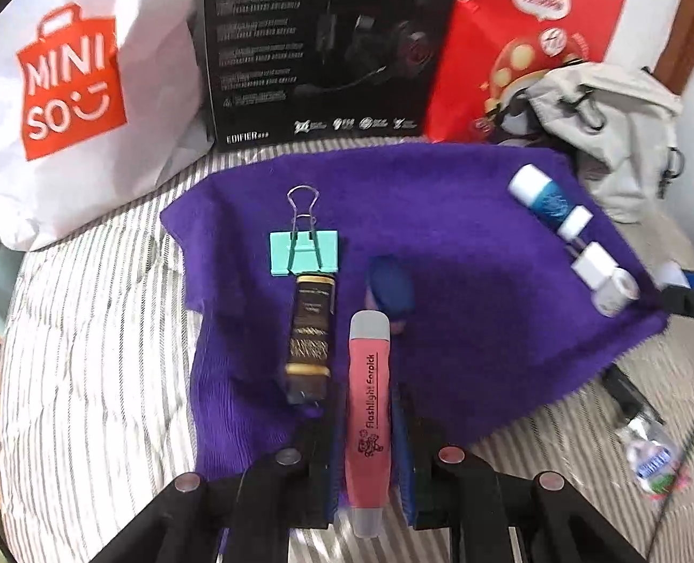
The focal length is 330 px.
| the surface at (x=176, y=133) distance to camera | 229 mm |
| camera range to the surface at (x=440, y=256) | 224 mm |
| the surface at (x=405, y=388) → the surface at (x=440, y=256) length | 134 mm |
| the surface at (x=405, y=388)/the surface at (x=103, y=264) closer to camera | the surface at (x=405, y=388) |
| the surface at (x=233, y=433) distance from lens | 119 mm |
